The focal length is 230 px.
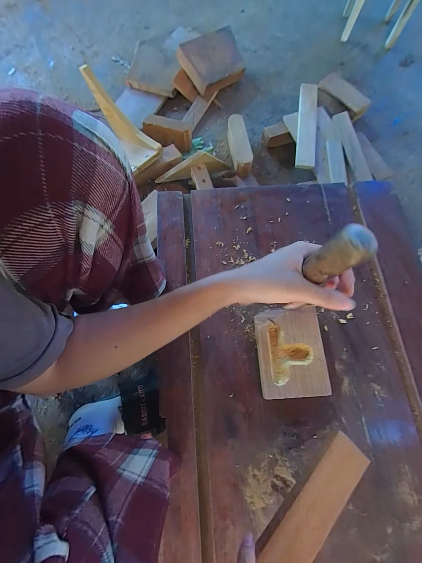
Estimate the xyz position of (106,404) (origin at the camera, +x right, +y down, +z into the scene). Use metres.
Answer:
(-0.207, 0.243, 0.459)

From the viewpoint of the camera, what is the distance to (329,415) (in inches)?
14.90

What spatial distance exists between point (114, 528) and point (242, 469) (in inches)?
7.93

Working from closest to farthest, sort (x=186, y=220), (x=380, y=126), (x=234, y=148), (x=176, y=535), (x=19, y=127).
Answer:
(x=19, y=127), (x=176, y=535), (x=186, y=220), (x=234, y=148), (x=380, y=126)

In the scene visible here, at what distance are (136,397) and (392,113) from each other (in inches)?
45.97

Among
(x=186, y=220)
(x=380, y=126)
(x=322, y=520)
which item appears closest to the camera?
(x=322, y=520)

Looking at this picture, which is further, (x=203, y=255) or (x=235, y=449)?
(x=203, y=255)

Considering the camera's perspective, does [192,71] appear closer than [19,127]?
No

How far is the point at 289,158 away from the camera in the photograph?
0.746 meters

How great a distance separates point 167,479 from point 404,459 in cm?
36.9

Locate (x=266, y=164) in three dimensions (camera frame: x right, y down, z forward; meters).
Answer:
(0.180, -0.383, 0.756)

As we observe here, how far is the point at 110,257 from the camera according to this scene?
24.8cm

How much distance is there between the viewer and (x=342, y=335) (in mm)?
417

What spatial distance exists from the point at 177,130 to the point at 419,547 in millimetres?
1004

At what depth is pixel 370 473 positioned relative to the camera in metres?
0.356

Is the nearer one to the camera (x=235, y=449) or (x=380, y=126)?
(x=235, y=449)

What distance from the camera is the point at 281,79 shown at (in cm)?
88.0

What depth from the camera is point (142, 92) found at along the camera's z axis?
81.2cm

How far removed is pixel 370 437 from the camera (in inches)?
14.55

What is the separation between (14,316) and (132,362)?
0.403ft

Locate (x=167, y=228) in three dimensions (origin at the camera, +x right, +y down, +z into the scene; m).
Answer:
(-0.089, -0.108, 0.475)

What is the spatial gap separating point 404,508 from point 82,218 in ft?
1.883

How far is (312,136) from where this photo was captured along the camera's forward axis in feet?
2.314
